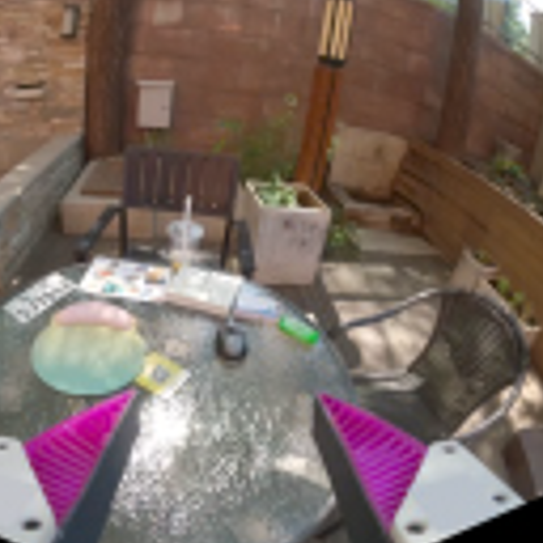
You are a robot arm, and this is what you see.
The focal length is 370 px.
Operator: I'm trying to figure out how much farther back point (159,108) is than point (439,341). Any idea (metres)? Round it. Number only.
Robot: 1.9
Operator: From point (252,82), how far is point (413,243) (metres)? Round it. Number only.
Robot: 2.2
Operator: Can you tell how far point (120,307) is from the camera (metres)? Round it. Number only.
Robot: 0.8
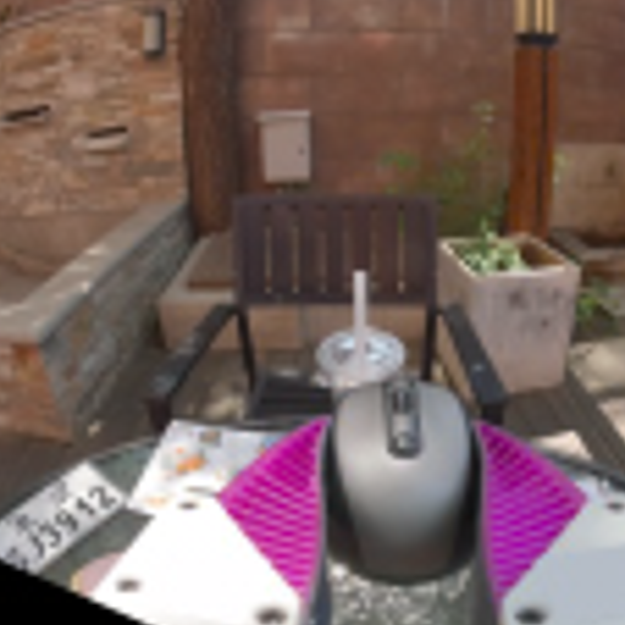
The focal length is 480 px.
Operator: I'm trying to figure out how much farther back point (500,91) is than point (544,107). Any idea (metres)? Round it. Number only.
Robot: 1.1
Operator: From point (439,91), how far is point (506,41) (metres)? Round it. Number only.
Robot: 0.6
Operator: Can you tell how far point (439,91) is from the camera (metres)? Round it. Number only.
Robot: 3.0
